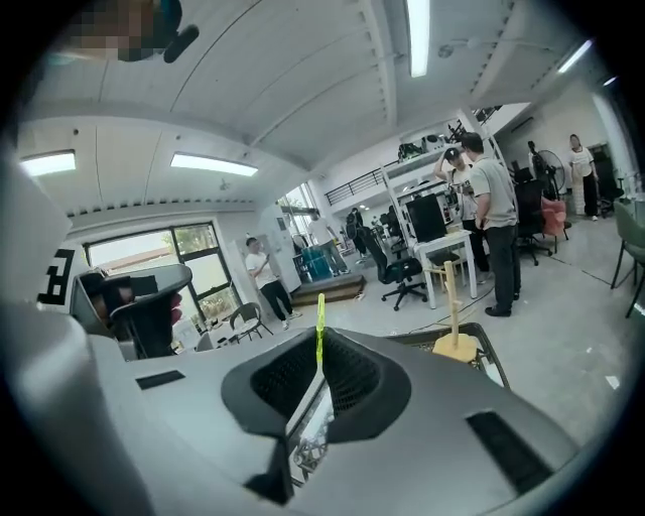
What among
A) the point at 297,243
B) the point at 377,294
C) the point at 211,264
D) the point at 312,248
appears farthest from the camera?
the point at 297,243

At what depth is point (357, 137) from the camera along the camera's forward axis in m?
2.59

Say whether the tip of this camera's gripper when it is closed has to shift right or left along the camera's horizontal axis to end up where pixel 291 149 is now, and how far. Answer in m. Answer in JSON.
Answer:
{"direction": "left", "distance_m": 0.561}

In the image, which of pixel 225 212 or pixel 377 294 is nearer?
pixel 377 294

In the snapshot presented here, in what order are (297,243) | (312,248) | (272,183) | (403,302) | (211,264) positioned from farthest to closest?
(297,243)
(312,248)
(272,183)
(211,264)
(403,302)

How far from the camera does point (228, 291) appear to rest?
10.163 feet

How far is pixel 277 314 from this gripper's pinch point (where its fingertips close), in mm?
2924

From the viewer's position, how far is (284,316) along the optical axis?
273.7 centimetres

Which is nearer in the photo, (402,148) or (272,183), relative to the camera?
(402,148)

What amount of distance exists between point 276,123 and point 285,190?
6.719 ft

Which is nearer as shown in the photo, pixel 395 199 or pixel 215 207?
pixel 395 199

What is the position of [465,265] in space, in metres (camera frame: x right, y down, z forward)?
(2.341, 0.160, 1.983)

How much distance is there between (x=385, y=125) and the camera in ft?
7.55

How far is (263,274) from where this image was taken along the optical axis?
8.682 ft

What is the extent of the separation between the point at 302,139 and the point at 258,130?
0.82 metres

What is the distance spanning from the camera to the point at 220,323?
8.315 ft

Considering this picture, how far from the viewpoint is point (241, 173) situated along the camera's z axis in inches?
76.52

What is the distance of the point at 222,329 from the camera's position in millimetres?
2405

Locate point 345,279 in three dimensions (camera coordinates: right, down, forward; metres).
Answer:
(0.477, 0.524, 3.301)

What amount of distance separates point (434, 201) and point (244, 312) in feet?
10.05

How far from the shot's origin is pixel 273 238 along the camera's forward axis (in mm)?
4463

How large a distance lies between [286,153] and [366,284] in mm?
2993

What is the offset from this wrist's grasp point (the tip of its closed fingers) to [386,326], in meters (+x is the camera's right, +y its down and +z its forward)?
(0.768, 0.796, 1.565)

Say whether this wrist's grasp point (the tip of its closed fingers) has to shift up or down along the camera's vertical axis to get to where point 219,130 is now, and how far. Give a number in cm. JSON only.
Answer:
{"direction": "up", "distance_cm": 152.4}

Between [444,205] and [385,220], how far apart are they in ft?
14.26

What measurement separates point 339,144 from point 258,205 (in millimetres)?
2662

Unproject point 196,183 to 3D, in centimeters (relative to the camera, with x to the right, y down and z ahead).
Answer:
(-221.6, -125.3, 204.7)
